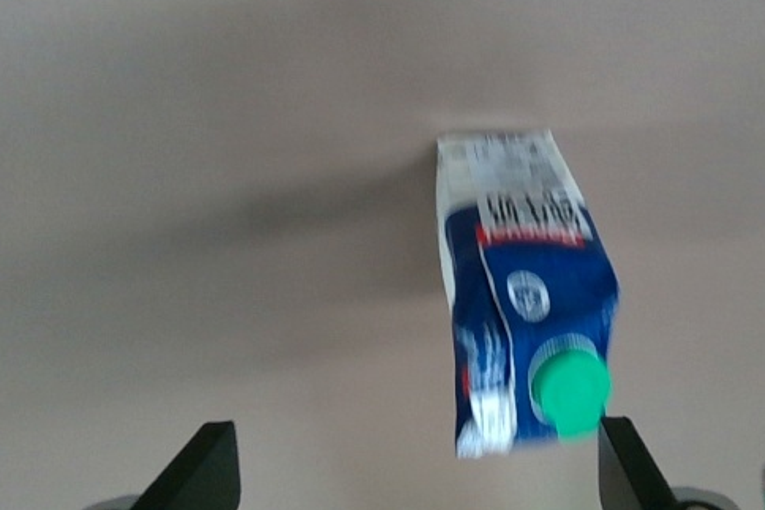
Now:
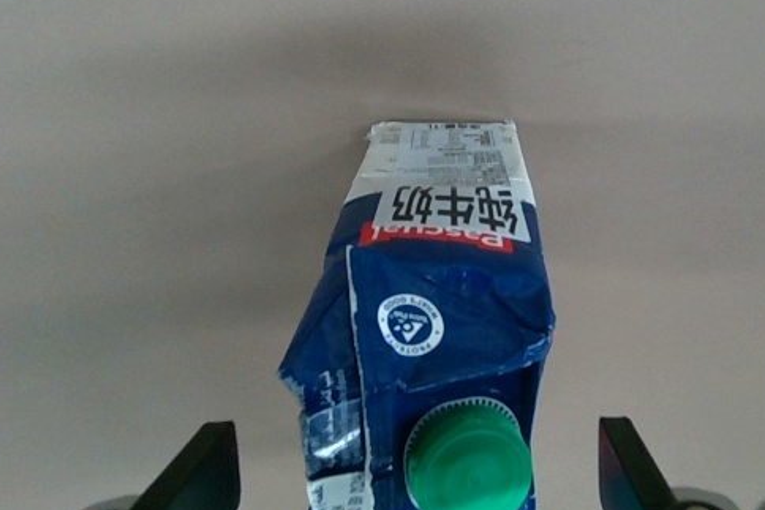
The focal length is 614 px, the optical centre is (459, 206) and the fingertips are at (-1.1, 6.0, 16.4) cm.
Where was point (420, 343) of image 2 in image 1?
[536, 310]
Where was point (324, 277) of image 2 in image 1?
[466, 265]
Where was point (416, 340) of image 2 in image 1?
[534, 309]
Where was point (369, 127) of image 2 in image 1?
[435, 140]
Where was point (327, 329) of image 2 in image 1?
[478, 303]
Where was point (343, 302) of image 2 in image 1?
[484, 284]
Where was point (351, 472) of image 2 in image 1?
[500, 394]
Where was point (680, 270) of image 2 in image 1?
[688, 239]
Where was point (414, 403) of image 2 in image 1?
[538, 348]
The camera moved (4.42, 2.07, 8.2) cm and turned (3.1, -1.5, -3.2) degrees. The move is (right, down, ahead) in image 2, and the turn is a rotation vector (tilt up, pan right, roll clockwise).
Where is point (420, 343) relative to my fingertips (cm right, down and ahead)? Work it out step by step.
In image 1: (536, 310)
Lens distortion: small
Without the rotation = (536, 310) rotated by (-3.1, 1.5, 3.2) degrees = (546, 350)
Shift in x = 546 − 420 = 126 px
Pixels from centre = 546 − 459 = 87 px
Depth = (focal length × move right − pixels from centre × move ahead) ÷ shift = (614 × 4.42 − 87 × 8.2) ÷ 126 = (2713.88 − 713.4) ÷ 126 = 2000.48 ÷ 126 = 15.9 cm
Right of the camera = (x − centre x) × depth ÷ focal length = (420 − 459) × 15.9 ÷ 614 = -1.0 cm
Down from the camera = (y − centre y) × depth ÷ focal length = (343 − 206) × 15.9 ÷ 614 = 3.5 cm
From the fingertips = (right, down, depth) − fingertips = (-1.0, 3.5, 15.9) − (-1.1, 6.0, 16.4) = (0.1, -2.5, -0.5) cm
Would the fingertips close on that exact spot? no
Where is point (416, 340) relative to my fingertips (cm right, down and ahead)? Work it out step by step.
In image 1: (534, 309)
Lens distortion: small
Without the rotation = (534, 309) rotated by (-3.1, 1.5, 3.2) degrees = (544, 348)
Shift in x = 544 − 416 = 128 px
Pixels from centre = 544 − 459 = 85 px
Depth = (focal length × move right − pixels from centre × move ahead) ÷ shift = (614 × 4.42 − 85 × 8.2) ÷ 128 = (2713.88 − 697) ÷ 128 = 2016.88 ÷ 128 = 15.8 cm
Right of the camera = (x − centre x) × depth ÷ focal length = (416 − 459) × 15.8 ÷ 614 = -1.1 cm
Down from the camera = (y − centre y) × depth ÷ focal length = (340 − 206) × 15.8 ÷ 614 = 3.4 cm
From the fingertips = (right, down, depth) − fingertips = (-1.1, 3.4, 15.8) − (-1.1, 6.0, 16.4) = (0.0, -2.6, -0.6) cm
Would the fingertips close on that exact spot? no
